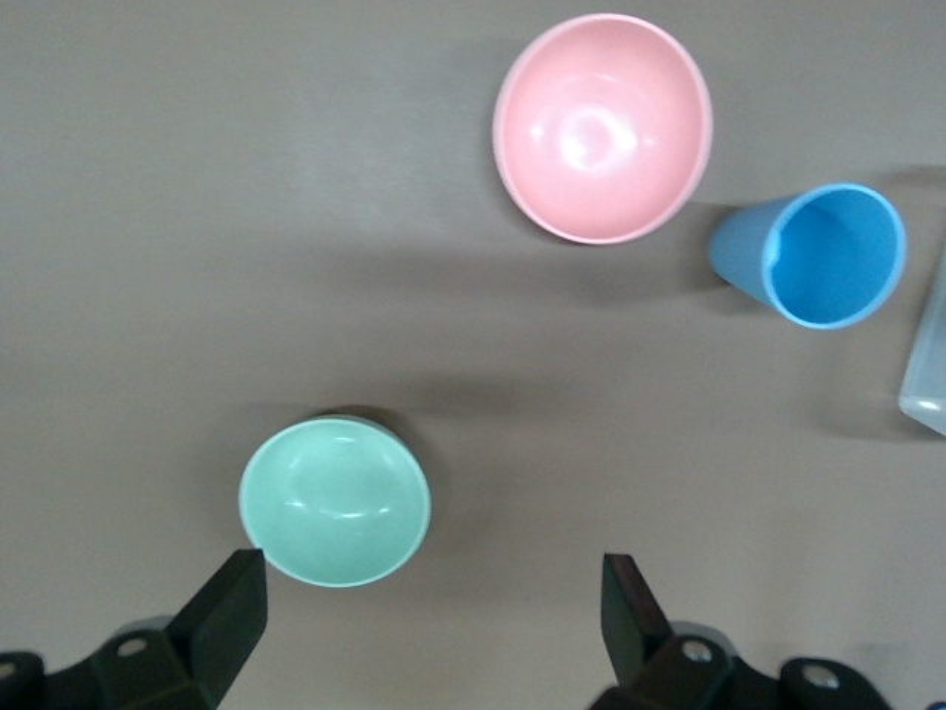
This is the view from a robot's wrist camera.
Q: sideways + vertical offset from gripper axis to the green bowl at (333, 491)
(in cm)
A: 10.1cm left; 8.1cm down
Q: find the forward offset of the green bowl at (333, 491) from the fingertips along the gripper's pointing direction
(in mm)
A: approx. 286mm
